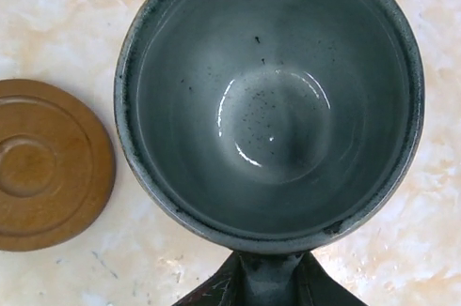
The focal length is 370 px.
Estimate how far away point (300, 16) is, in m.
0.112
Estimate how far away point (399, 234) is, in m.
0.272
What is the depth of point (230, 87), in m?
0.124
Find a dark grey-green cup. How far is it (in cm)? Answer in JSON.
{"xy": [269, 91], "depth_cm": 12.6}
